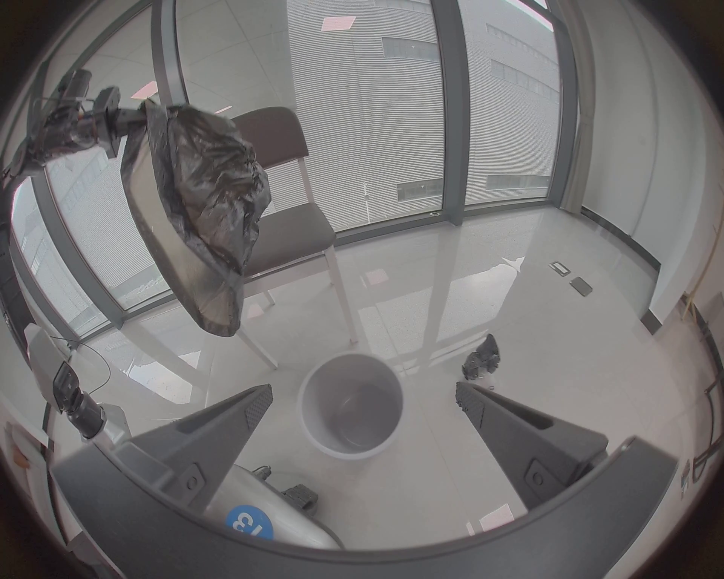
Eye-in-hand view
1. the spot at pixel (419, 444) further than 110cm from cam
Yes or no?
No
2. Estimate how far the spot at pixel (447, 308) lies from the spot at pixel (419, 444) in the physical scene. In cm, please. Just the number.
52.9
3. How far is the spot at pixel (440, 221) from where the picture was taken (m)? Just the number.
1.349
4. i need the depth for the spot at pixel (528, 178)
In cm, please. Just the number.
131.6
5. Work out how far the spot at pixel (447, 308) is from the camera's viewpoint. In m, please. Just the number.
0.787
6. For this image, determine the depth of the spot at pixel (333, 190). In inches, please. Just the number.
43.4
